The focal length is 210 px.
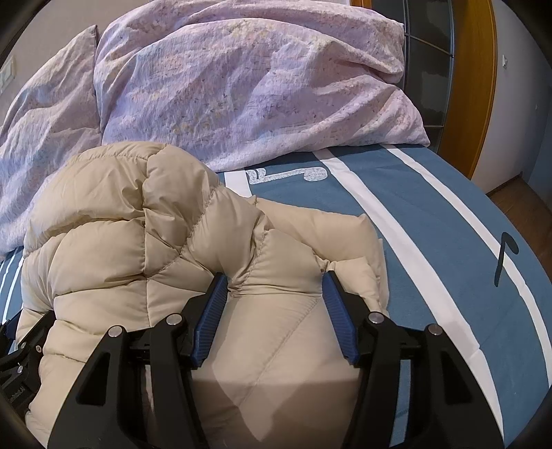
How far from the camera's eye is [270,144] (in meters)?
0.269

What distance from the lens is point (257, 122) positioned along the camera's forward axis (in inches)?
10.05

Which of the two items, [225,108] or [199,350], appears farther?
[225,108]

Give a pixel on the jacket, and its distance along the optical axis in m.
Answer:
(331, 227), 0.125 m

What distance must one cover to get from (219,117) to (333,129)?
0.511 ft

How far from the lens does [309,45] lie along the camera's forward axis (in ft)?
0.640

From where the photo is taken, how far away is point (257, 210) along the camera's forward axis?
0.414 feet

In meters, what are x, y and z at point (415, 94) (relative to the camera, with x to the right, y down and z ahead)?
(0.783, -0.722, 0.825)

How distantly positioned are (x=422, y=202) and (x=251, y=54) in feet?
0.907

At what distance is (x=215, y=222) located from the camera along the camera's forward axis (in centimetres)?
11.0

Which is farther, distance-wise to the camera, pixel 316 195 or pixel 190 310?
pixel 316 195

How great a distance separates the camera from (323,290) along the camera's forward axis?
0.356 ft

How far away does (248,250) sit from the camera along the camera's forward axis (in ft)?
0.378

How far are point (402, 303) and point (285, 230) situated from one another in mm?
106

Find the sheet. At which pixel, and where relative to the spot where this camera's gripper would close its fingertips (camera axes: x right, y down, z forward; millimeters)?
(431, 221), offset (170, -40, 59)

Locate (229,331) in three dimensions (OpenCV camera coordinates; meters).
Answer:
(-0.021, 0.050, 0.089)

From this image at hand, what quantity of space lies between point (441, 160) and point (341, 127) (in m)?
0.209

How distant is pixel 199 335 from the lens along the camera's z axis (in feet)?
0.222
